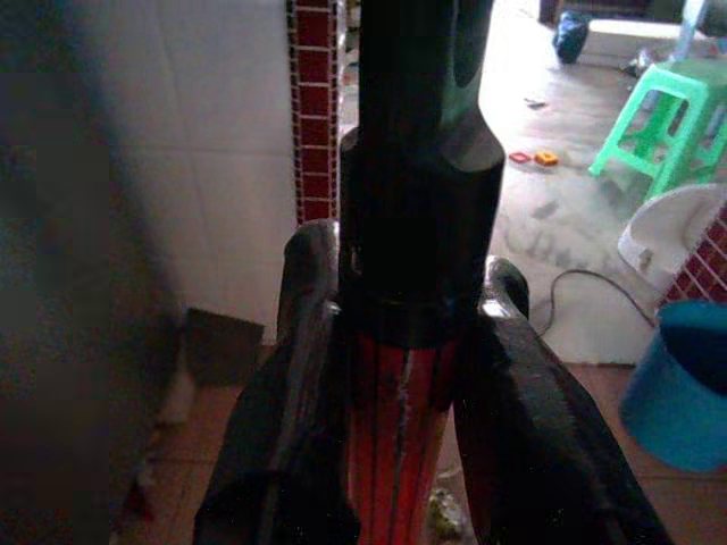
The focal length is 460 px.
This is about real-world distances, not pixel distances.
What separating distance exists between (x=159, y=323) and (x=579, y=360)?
3.043ft

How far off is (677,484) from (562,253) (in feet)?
2.279

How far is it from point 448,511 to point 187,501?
45.4 cm

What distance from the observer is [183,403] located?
926 millimetres

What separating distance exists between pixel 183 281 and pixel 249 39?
51.6 centimetres

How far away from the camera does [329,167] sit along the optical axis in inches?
29.89

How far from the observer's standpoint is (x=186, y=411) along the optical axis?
92.7 cm

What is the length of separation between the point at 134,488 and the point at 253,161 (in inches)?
24.42

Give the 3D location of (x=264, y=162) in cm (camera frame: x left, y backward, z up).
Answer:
(17.2, -77.1, 18.0)

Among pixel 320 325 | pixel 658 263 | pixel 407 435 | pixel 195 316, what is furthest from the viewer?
pixel 658 263

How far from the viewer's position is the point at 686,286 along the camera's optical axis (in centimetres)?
112.0

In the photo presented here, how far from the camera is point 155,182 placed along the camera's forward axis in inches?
32.05

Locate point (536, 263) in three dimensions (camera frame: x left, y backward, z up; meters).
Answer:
(-0.498, -1.359, 0.021)

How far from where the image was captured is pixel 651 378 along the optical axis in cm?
87.8

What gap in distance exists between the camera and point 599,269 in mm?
1353

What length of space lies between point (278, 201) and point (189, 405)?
1.516ft

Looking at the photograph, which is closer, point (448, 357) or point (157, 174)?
point (448, 357)

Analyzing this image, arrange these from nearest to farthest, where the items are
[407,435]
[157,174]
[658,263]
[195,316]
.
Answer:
[407,435], [157,174], [195,316], [658,263]

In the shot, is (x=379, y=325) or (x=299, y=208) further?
(x=299, y=208)

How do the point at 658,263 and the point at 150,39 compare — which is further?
the point at 658,263

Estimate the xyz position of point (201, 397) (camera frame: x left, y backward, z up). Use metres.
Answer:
(0.345, -0.962, -0.265)

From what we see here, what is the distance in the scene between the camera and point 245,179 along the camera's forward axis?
797 millimetres

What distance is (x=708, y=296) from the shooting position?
3.464 feet
